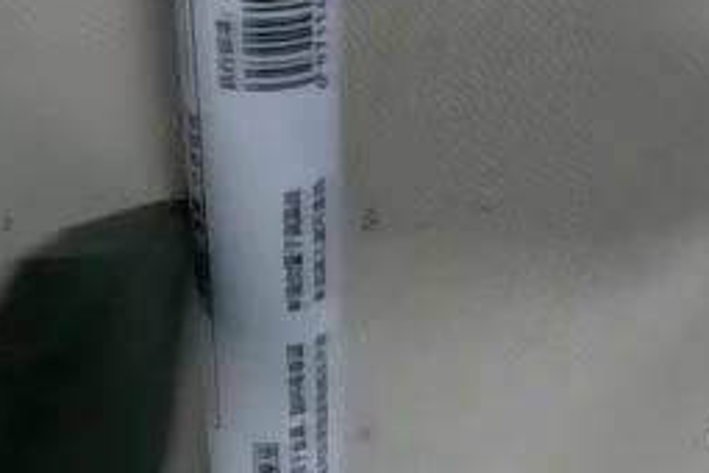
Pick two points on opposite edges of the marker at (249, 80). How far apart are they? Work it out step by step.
Actual size ~ 1.4 cm
Edge pixels: (180, 81), (339, 79)
Size in pixels = sqrt((339 - 180)**2 + (81 - 79)**2) = 159 px
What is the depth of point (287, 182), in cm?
10.2
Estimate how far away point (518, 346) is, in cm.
12.5
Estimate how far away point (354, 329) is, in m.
0.120
